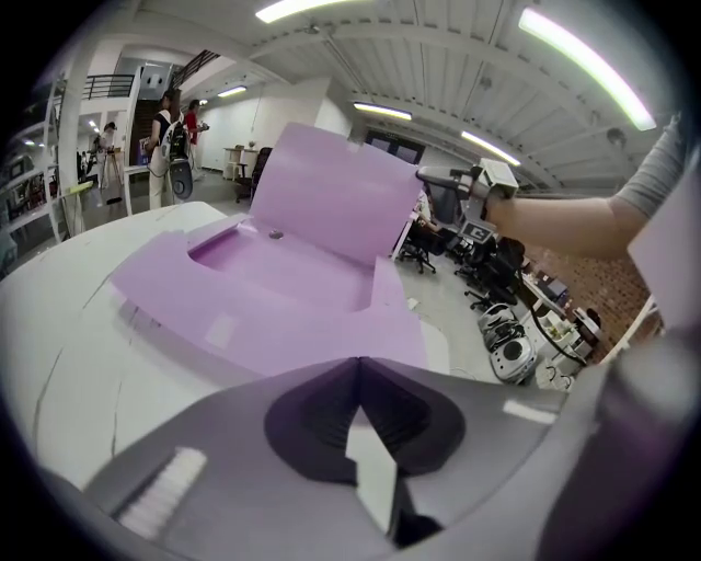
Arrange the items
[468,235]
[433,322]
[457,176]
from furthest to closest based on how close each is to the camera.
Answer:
[433,322]
[468,235]
[457,176]

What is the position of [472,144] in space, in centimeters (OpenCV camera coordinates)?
(270.1, -306.0, 262.9)

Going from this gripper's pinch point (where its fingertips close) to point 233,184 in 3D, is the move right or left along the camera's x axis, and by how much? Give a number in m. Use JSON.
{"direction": "left", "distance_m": 2.483}

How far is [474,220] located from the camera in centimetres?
25.7

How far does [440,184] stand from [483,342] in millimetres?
2105

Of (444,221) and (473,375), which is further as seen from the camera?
(473,375)

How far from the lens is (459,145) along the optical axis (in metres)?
2.793

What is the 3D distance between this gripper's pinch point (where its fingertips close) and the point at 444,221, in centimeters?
32.7

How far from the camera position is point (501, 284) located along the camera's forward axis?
80.69 inches

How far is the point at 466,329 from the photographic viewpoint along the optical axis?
5.532ft

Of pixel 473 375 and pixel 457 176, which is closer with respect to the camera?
pixel 457 176

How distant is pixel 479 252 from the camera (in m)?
2.609

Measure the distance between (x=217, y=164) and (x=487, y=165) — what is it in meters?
6.475

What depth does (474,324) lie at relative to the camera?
1828mm

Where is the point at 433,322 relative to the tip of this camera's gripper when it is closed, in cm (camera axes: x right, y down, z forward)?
(82.2, 41.2, 148.9)

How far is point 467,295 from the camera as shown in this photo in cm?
249.9

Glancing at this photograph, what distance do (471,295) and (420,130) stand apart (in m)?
3.932

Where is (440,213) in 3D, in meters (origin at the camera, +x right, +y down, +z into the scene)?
(0.184, -0.138, 0.312)

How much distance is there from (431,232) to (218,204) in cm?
370.8

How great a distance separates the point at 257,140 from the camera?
2913mm

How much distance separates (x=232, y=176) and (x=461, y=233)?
481.2 cm

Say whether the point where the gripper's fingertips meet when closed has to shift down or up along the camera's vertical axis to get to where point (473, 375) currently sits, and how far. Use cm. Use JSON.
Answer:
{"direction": "down", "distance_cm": 81.0}

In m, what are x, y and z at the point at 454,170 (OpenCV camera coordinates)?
(0.192, -0.208, 0.255)

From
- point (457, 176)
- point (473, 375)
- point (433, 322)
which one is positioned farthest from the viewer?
point (433, 322)

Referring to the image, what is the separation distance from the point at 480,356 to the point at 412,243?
191.2 centimetres

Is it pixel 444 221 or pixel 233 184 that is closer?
pixel 444 221

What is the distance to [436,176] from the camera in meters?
0.271
